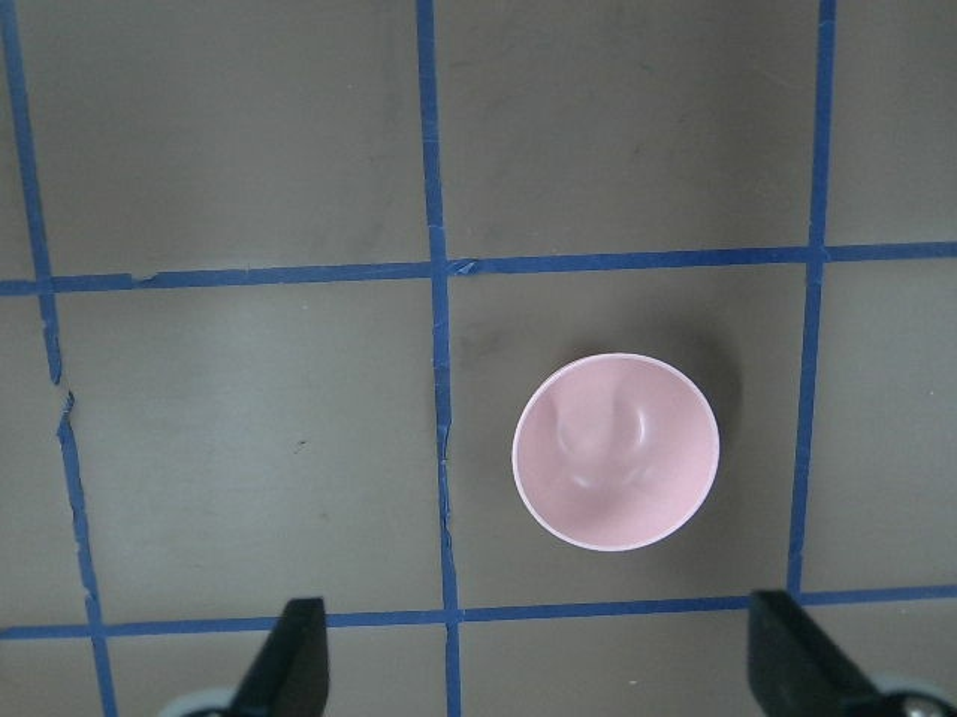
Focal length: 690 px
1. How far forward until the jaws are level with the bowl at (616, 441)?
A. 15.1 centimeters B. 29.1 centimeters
B. 29.1 centimeters
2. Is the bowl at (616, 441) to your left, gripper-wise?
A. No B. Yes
A. No
